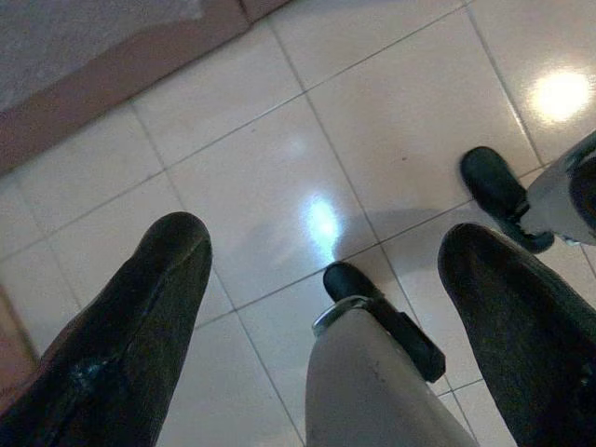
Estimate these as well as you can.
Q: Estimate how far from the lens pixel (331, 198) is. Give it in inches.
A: 25.8 inches.
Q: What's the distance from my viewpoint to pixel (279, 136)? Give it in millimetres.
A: 654 millimetres.
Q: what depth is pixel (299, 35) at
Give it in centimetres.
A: 63.2 centimetres.
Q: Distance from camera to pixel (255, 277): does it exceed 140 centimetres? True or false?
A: False.
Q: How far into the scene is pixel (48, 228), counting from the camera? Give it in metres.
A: 0.733 metres.
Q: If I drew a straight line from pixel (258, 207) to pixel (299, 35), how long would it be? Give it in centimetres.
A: 30.3 centimetres.
